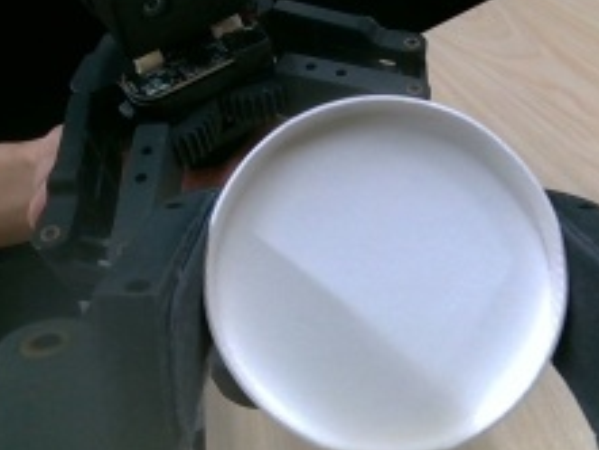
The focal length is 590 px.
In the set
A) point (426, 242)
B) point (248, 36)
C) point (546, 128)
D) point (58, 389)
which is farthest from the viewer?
point (546, 128)

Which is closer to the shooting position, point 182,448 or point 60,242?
point 182,448

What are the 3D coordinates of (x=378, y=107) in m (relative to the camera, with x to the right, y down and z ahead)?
(0.011, -0.017, 0.084)

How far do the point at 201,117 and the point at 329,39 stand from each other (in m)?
0.048

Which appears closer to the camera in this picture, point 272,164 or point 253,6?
point 272,164

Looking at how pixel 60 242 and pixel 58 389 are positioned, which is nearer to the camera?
pixel 58 389

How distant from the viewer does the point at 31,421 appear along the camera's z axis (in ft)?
0.185

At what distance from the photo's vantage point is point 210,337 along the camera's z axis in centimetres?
8.7

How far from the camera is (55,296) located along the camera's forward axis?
399 millimetres

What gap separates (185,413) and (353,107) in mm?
47

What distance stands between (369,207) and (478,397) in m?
0.030

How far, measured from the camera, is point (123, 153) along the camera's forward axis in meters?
0.184

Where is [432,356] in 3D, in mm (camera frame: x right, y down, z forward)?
(19, 18, 82)

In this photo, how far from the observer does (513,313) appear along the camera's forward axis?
3.26 inches

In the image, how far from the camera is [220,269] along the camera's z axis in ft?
0.277

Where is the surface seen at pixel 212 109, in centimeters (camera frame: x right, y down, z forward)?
(-2.7, -3.6, 18.2)

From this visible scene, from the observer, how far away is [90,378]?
0.062 m

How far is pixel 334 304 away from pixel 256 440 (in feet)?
0.640

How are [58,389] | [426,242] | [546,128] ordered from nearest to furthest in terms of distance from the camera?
[58,389]
[426,242]
[546,128]

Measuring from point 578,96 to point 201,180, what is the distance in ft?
0.782

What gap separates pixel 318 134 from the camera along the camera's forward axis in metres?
0.085

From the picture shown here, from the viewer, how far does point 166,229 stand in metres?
0.087
